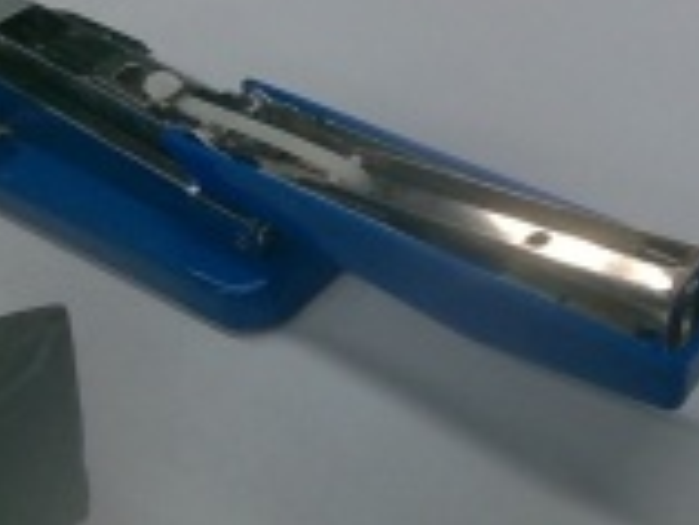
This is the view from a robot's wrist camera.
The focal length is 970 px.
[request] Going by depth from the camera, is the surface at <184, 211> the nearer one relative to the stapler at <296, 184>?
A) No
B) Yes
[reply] A)
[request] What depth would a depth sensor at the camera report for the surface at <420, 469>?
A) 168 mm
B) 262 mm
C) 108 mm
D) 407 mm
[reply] A)
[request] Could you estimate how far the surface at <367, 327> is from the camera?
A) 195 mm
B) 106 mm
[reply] A)
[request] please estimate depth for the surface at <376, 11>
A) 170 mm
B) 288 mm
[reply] B)
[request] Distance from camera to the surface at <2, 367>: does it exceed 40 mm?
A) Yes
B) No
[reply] A)
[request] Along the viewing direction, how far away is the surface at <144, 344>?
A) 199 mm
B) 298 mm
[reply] A)
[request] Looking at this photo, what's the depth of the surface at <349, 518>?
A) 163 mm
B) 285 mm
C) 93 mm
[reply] A)
